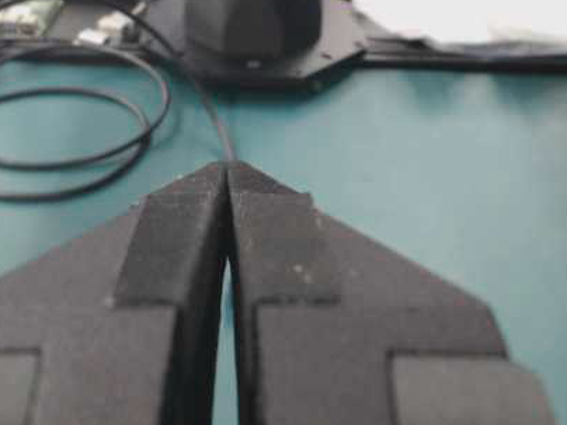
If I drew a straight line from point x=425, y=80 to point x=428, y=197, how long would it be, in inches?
That's roughly 6.2 inches.
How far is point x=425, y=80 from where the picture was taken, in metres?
Close to 0.692 metres.
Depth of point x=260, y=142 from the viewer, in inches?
The depth is 23.8 inches.
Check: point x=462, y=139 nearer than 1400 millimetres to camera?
yes
